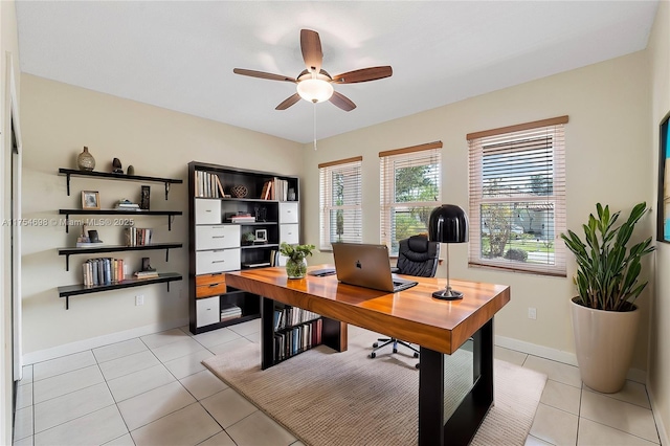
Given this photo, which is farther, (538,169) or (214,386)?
(538,169)

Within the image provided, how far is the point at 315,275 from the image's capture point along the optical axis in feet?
7.89

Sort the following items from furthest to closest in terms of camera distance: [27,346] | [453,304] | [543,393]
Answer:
[27,346]
[543,393]
[453,304]

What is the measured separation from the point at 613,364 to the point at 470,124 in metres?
2.41

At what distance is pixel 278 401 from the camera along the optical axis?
7.00ft

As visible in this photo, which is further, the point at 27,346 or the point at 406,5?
the point at 27,346

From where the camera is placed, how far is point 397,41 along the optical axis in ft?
7.42

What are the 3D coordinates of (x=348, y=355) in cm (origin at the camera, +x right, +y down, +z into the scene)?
(12, 124, 286)

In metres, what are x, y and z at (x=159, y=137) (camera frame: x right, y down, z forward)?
(-2.04, -0.99, 3.54)

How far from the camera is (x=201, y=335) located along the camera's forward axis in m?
3.43

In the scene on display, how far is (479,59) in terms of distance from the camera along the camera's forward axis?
2.51 m

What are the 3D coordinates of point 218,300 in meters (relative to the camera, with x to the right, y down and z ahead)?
(-1.41, 0.94, 3.67)

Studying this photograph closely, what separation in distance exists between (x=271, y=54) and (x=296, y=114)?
138 cm

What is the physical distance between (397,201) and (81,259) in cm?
355

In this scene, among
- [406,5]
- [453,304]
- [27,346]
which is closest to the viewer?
[453,304]

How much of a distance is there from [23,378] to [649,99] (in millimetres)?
5416

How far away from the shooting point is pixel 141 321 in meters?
3.42

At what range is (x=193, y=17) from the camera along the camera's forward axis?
2.00m

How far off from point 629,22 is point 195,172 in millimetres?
3967

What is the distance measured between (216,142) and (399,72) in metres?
2.54

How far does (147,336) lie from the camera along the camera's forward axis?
11.1 ft

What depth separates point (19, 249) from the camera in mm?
2484

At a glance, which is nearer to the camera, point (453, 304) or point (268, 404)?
point (453, 304)
